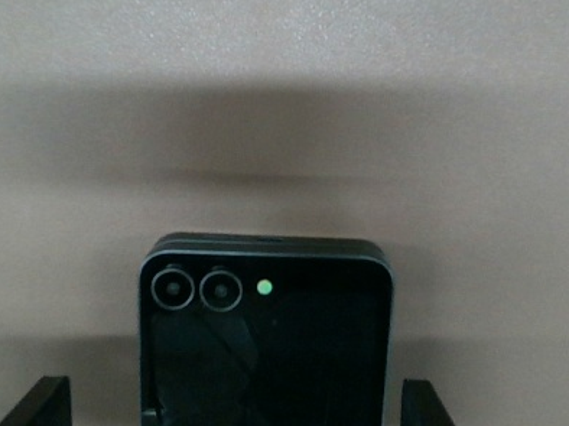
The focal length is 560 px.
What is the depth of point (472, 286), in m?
0.172
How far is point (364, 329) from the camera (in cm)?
15.3
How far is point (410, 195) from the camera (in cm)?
16.5
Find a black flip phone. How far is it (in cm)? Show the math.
Pixel: (266, 331)
Endpoints: (140, 368), (384, 373)
Apparent size = sqrt((384 - 140)**2 + (373 - 368)**2) = 244 px
Actual size ~ 6.8 cm
Depth = focal length * actual size / apparent size = 560 * 6.8 / 244 = 15.6 cm
